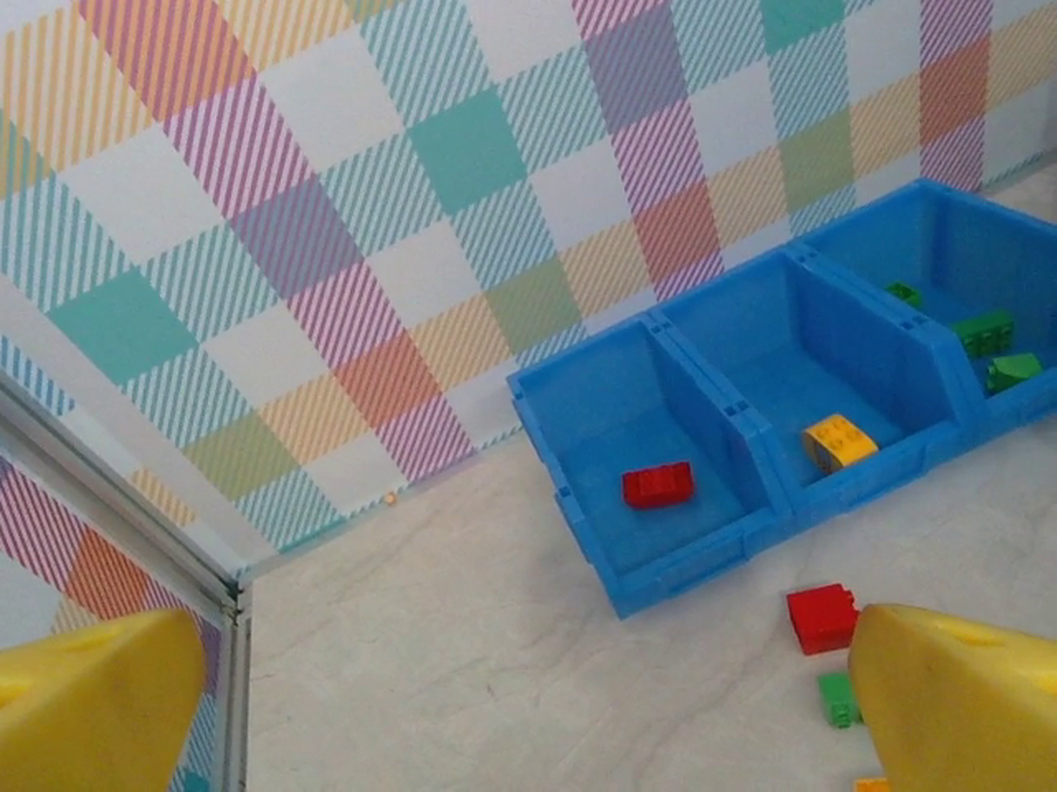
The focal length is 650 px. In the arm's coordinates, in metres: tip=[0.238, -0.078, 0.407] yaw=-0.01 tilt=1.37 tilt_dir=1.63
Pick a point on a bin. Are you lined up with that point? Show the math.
Bin: pixel (727, 553)
Spot straight below the gripper: below the image
Gap right in the image ≈ 0.042 m
Gap up in the image ≈ 0.263 m
Image right, in the arm's axes = (cos(yaw), sin(yaw)) = (cos(-0.01), sin(-0.01)) = (1.000, -0.010)
Image up, in the arm's axes = (-sin(yaw), cos(yaw)) = (0.010, 1.000)
Move = gap right × image right + gap up × image up = 0.042 × (1.000, -0.010) + 0.263 × (0.010, 1.000) = (0.045, 0.263) m
Goal = tip + move = (0.238, -0.078) + (0.045, 0.263) = (0.283, 0.185) m
Distance to move = √(0.045² + 0.263²) = 0.267 m
Lined up (within 0.02 m)? 0.267 ≥ 0.02, so no
